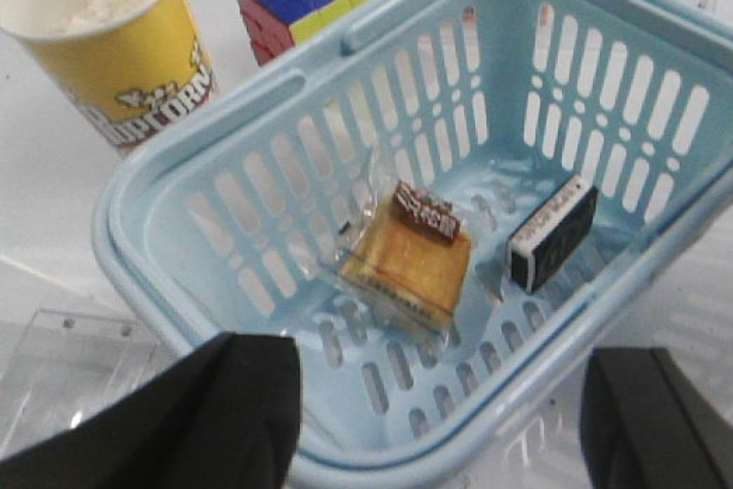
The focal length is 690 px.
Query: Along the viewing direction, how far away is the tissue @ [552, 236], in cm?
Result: 45.1 centimetres.
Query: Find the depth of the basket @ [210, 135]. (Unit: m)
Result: 0.361 metres.
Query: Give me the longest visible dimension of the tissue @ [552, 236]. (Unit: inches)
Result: 3.4 inches.
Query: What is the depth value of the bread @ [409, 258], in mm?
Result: 443 millimetres.
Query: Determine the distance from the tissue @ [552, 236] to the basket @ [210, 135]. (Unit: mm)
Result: 219 millimetres.
